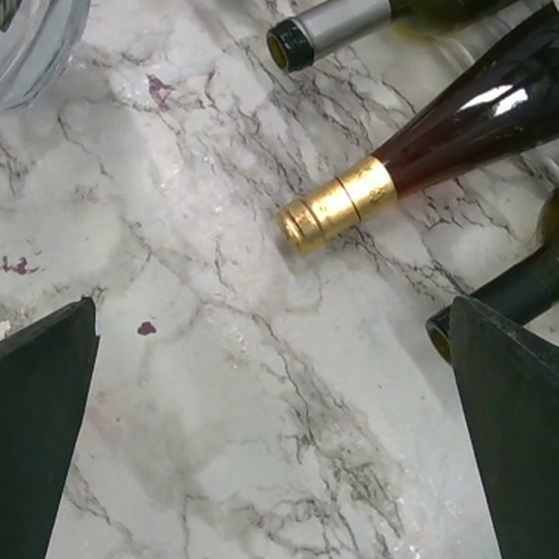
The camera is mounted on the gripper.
**Question:** Filling the blank in 'the wine bottle at 541,85 is to the ___ of the gold cap at 314,217', which word makes it true, right or left?
**Answer:** right

**Question:** If the image were rotated 180 degrees in its own plane, which side of the gold cap at 314,217 would the wine bottle at 541,85 be on, left or right?
**Answer:** left

